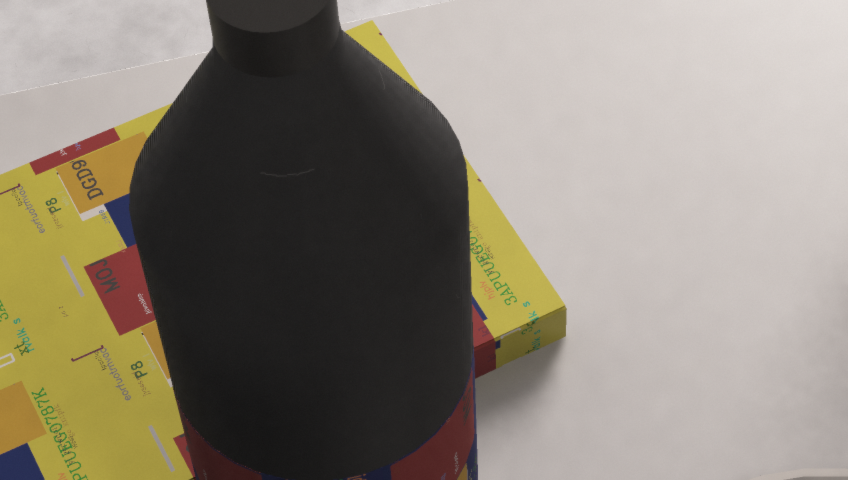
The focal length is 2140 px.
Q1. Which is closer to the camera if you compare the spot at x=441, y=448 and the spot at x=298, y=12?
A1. the spot at x=298, y=12

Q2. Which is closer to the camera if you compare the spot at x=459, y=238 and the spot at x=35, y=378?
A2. the spot at x=459, y=238

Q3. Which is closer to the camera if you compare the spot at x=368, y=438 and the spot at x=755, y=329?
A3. the spot at x=368, y=438

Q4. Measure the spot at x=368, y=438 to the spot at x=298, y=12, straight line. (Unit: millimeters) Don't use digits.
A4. one hundred forty-two millimetres

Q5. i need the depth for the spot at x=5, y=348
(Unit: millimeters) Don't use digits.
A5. seven hundred eighty-one millimetres

